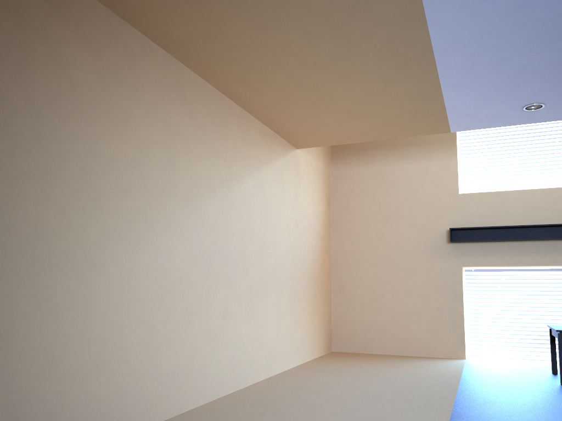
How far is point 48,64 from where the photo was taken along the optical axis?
2970 millimetres

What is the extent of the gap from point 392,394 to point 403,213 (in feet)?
12.2

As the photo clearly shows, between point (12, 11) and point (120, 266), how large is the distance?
172 cm

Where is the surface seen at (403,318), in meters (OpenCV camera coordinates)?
(1.95, 1.51, 7.74)

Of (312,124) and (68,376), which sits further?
(312,124)

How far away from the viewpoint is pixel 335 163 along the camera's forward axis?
8.51 m

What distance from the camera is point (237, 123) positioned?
5.29 m

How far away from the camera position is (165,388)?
390 cm

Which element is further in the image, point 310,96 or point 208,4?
point 310,96

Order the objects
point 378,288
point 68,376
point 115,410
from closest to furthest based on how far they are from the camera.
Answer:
1. point 68,376
2. point 115,410
3. point 378,288

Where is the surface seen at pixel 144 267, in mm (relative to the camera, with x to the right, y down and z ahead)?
(-1048, 341, 3723)

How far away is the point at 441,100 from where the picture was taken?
512 cm

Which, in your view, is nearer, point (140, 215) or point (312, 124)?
point (140, 215)

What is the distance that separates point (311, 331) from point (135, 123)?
14.8 ft

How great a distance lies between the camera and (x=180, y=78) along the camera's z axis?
14.1 ft

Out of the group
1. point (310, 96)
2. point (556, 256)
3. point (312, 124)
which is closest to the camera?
point (310, 96)

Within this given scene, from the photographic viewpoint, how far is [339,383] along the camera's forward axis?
538 cm

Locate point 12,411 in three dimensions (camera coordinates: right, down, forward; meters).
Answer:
(-1.46, 1.03, 2.65)

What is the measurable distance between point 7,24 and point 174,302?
2.33 m

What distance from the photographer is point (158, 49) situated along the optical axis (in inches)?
158

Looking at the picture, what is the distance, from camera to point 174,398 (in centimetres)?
401

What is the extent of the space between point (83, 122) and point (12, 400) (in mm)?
1733

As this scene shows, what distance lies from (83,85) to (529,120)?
16.2 ft
